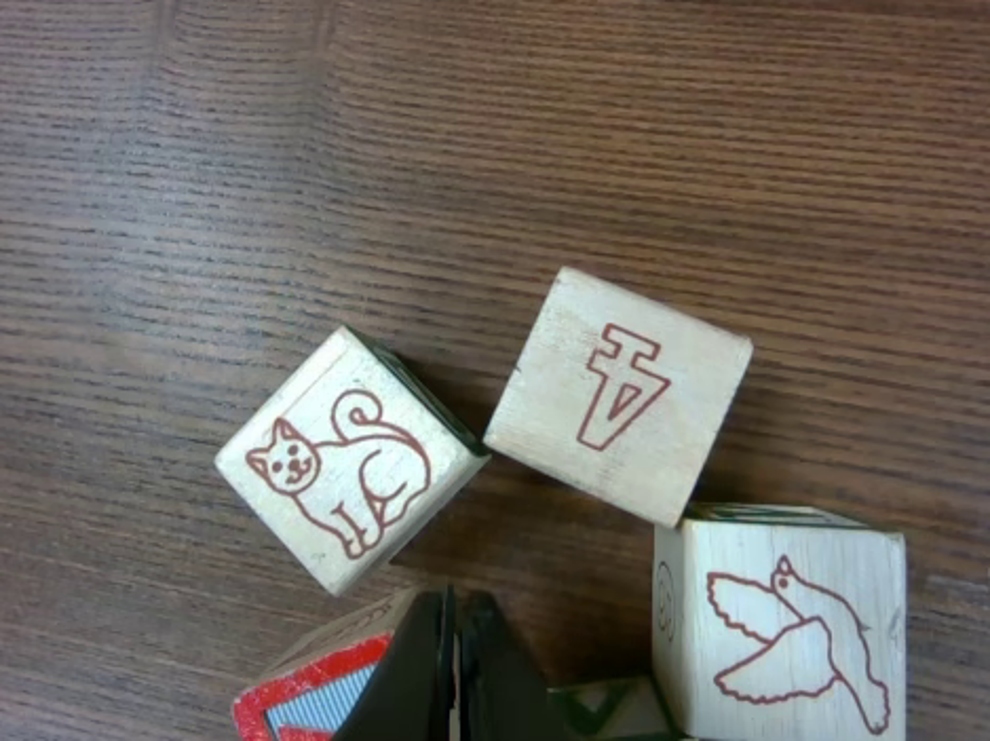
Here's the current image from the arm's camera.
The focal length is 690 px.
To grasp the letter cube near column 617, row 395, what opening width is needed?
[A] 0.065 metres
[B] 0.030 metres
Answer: [B] 0.030 metres
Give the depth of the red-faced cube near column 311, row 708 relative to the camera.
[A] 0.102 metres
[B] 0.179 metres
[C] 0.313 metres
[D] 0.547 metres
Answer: [A] 0.102 metres
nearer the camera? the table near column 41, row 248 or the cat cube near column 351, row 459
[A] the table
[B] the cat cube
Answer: [B] the cat cube
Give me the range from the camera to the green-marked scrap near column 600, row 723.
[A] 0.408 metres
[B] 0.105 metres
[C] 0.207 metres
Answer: [B] 0.105 metres
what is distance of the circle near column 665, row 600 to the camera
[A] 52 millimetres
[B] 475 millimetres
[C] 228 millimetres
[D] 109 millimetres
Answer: [D] 109 millimetres
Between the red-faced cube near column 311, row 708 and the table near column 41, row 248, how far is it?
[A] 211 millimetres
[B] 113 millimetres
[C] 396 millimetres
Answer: [B] 113 millimetres
